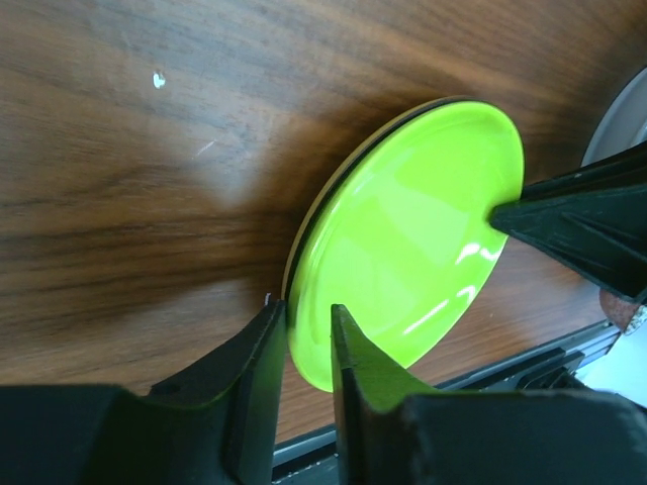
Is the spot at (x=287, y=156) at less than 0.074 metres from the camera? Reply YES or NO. NO
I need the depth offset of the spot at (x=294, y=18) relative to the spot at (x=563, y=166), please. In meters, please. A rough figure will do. -0.15 metres
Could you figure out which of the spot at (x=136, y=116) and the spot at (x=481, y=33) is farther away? the spot at (x=481, y=33)
